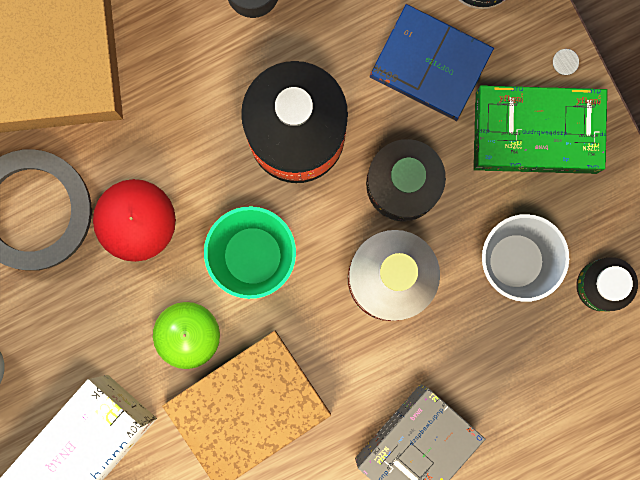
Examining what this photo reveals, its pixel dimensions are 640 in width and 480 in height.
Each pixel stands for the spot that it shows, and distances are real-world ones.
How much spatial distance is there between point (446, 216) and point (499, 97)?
0.134 metres

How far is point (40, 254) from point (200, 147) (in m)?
0.176

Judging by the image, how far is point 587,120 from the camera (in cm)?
229.7

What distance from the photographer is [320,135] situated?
2110 millimetres

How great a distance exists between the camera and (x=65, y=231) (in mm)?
2344

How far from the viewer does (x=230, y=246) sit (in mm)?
2364

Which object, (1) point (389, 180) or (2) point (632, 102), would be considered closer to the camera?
(1) point (389, 180)

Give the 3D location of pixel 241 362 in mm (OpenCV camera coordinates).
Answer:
(-70, 109, 2303)

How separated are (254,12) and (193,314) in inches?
10.91

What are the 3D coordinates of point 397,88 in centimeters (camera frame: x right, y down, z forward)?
(7.0, -13.7, 234.6)

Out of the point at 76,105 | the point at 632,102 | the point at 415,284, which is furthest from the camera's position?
the point at 632,102

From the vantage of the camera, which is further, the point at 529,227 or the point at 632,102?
the point at 632,102

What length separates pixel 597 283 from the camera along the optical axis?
2.270 metres

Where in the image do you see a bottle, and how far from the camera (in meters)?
[295,121], 2.060 meters

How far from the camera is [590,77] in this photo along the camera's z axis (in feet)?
7.786

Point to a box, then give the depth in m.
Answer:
(431, 62), 2.345 m

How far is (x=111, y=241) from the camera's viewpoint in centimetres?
230.9

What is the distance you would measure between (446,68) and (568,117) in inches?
4.92

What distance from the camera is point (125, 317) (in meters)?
2.365
